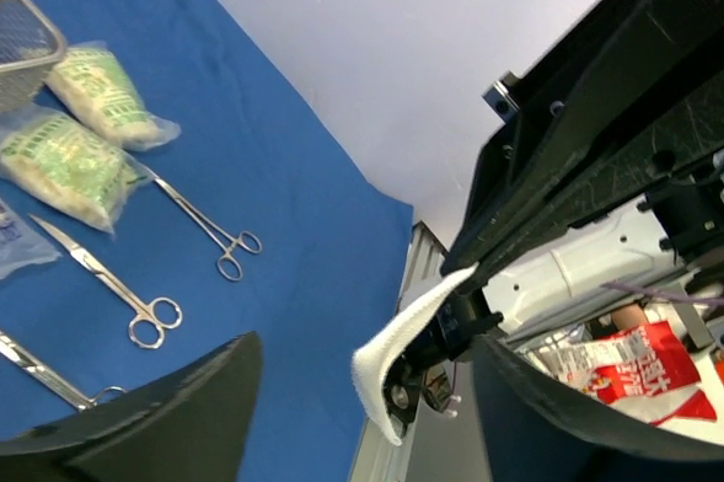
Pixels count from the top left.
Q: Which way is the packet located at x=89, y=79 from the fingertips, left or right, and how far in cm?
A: 25.7 cm to the left.
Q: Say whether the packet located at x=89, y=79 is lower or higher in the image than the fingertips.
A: Higher.
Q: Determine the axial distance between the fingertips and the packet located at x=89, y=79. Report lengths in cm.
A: About 32.0 cm.
